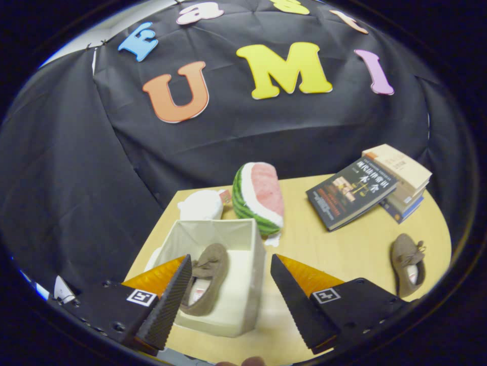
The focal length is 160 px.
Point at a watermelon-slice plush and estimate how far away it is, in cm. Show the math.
Position in the image: (256, 188)
Edge pixels: (232, 198), (282, 198)
Apparent size = 282 - 232 = 50 px
Real size ≈ 13.6 cm
Depth = focal length * real size / apparent size = 160 * 13.6 / 50 = 43.5 cm
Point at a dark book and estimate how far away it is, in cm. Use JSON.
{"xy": [342, 197], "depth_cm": 39.8}
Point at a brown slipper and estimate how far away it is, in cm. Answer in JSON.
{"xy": [211, 265], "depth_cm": 36.0}
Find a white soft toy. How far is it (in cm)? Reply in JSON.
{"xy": [200, 207], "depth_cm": 49.0}
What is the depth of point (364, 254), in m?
0.279
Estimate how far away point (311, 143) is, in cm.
64.0
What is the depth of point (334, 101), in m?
0.504
